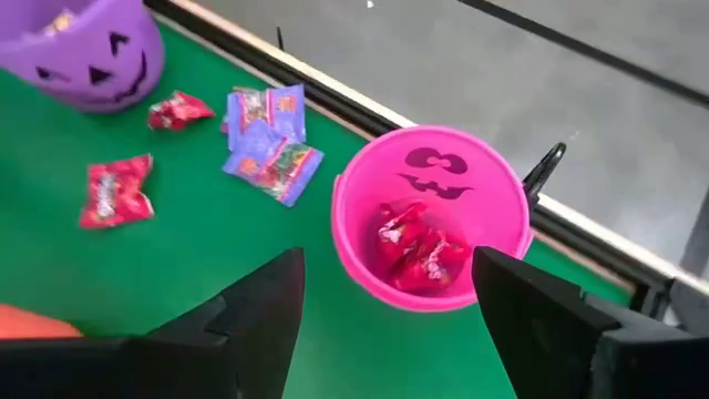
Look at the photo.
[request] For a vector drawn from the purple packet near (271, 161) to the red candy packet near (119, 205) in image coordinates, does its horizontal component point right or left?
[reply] left
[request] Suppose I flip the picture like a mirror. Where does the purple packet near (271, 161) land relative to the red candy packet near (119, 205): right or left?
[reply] left
